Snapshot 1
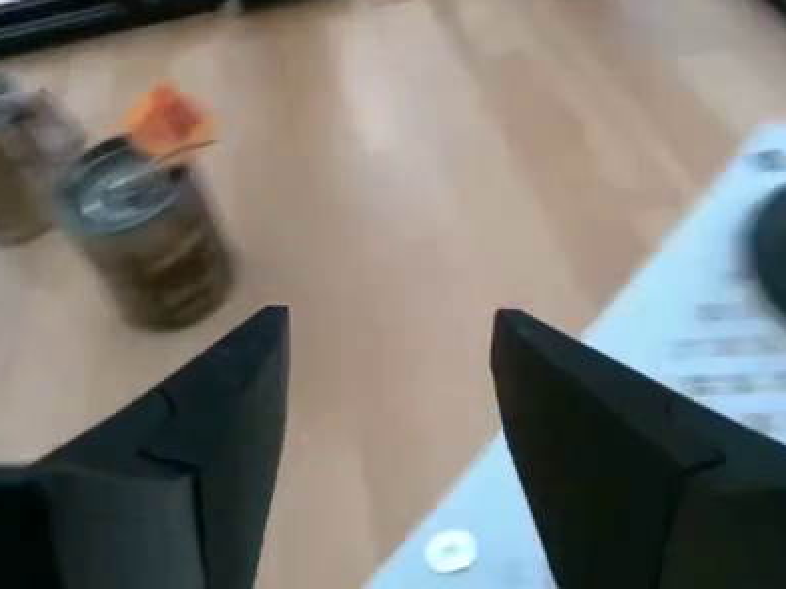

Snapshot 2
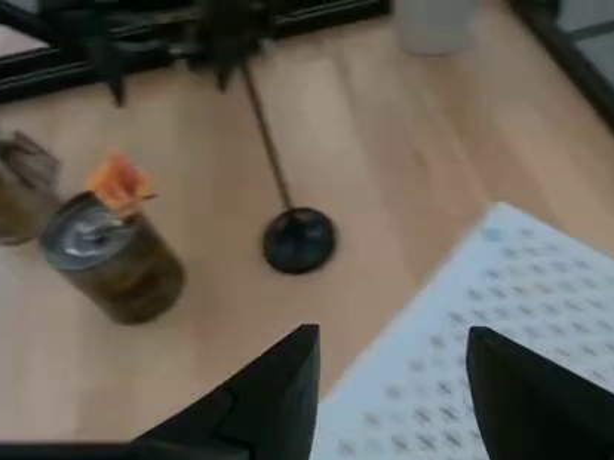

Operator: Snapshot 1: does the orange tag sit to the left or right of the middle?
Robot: left
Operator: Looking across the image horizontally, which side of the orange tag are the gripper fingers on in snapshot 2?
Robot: right
